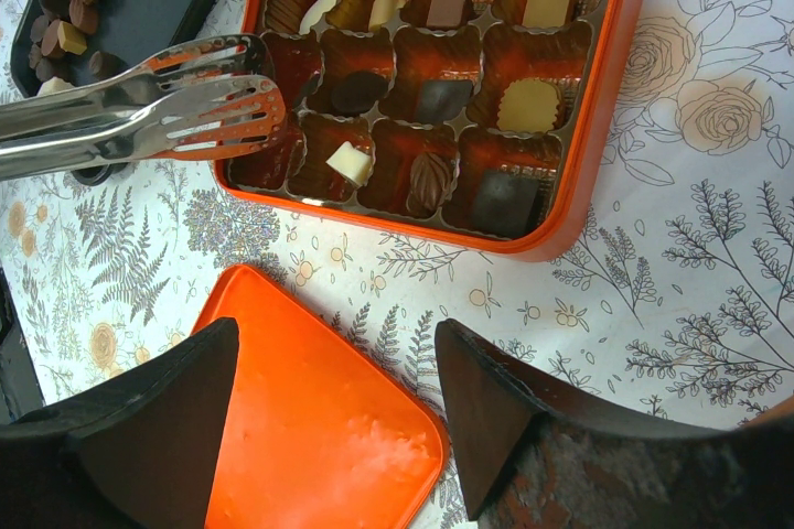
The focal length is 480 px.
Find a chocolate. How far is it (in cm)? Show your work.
Pixel: (362, 88)
Opposite edges: (337, 112), (376, 75)
Apparent span = sqrt((376 - 337)**2 + (112 - 75)**2) = 54 px
True span ~ 2.8 cm
Distance = focal length * true span / apparent span = 480 * 2.8 / 54 = 24.9 cm
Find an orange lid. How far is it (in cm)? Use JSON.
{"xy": [332, 456], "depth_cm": 27.7}
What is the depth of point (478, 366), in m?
0.104
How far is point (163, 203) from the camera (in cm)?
38.0
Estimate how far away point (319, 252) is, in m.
0.295
